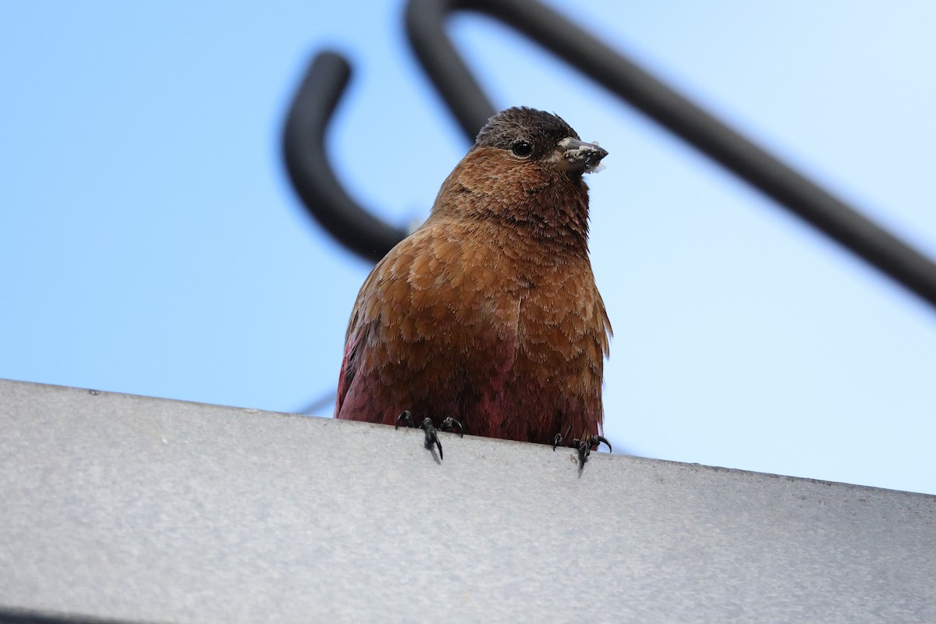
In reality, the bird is 6.8 cm wide.
